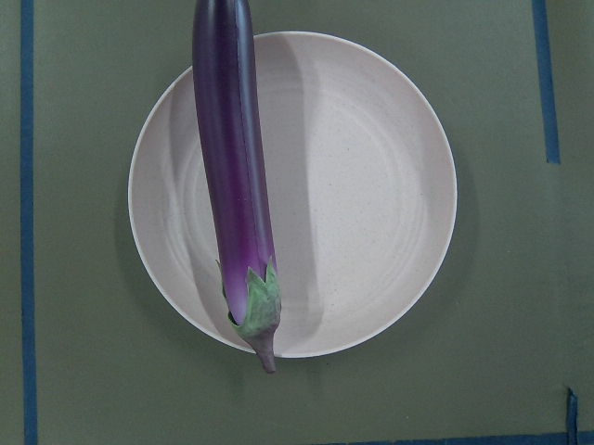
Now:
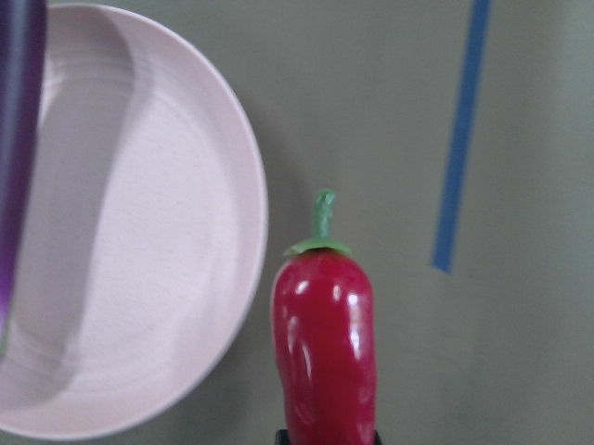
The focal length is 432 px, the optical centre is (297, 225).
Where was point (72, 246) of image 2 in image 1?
[290, 219]
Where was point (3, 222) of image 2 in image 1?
[261, 207]
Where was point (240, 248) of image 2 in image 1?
[425, 187]
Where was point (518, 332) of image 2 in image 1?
out of view
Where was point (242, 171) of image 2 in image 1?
[415, 132]
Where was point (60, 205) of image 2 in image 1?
[271, 192]
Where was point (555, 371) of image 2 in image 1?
out of view
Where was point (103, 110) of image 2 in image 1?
[282, 113]
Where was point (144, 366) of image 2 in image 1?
[378, 287]
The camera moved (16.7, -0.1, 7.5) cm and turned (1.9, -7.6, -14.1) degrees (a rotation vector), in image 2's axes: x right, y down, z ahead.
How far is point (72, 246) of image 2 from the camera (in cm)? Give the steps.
Match in image 1: (290, 219)
Lens distortion: small
Corrected for the turn = (290, 219) rotated by (-1.9, 7.6, 14.1) degrees = (347, 239)
Shift in x = 347 - 72 = 275 px
Pixels from centre = 347 - 297 = 50 px
Depth = (focal length * move right - pixels from centre * move ahead) / shift = (432 * 16.7 - 50 * 7.5) / 275 = (7214.4 - 375) / 275 = 6839.4 / 275 = 24.9 cm
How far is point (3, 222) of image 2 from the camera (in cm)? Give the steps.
Match in image 1: (261, 207)
Lens distortion: small
Corrected for the turn = (261, 207) rotated by (-1.9, 7.6, 14.1) degrees = (322, 220)
Shift in x = 322 - 3 = 319 px
Pixels from centre = 322 - 297 = 25 px
Depth = (focal length * move right - pixels from centre * move ahead) / shift = (432 * 16.7 - 25 * 7.5) / 319 = (7214.4 - 187.5) / 319 = 7026.9 / 319 = 22.0 cm
